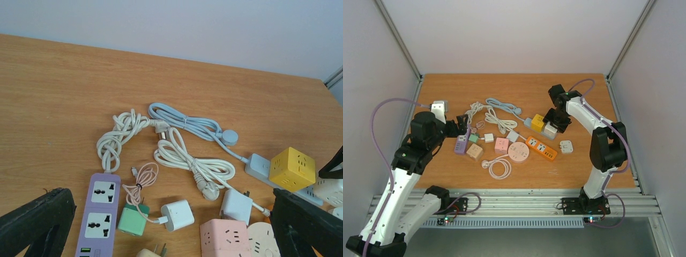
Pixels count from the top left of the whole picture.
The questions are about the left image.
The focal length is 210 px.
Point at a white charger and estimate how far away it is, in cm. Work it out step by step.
Position in the image: (178, 215)
Edge pixels: (159, 221), (191, 210)
Size in pixels = √((191 - 159)² + (221 - 210)²) = 34 px
Actual size ≈ 5.7 cm
Depth = focal length · actual size / size in pixels = 210 · 5.7 / 34 = 35.2 cm
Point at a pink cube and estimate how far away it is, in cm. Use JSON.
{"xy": [225, 238], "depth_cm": 31.3}
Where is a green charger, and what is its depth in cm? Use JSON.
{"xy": [132, 222], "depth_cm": 32.2}
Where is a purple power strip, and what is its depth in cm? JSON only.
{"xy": [98, 211], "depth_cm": 31.5}
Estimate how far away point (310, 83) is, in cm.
77.5
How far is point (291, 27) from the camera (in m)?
0.611
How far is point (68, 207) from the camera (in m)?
0.091
